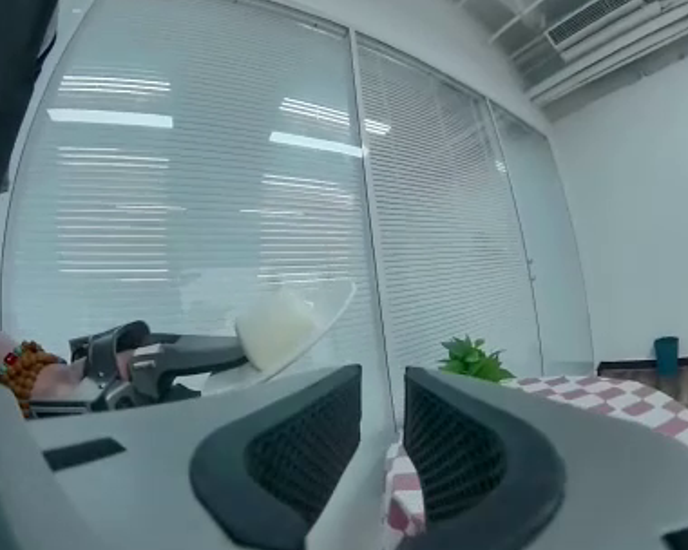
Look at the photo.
| the surface at (589, 49) z-depth | 126.6 cm. |
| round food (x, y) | Not in the image. |
| table in frame | Yes. |
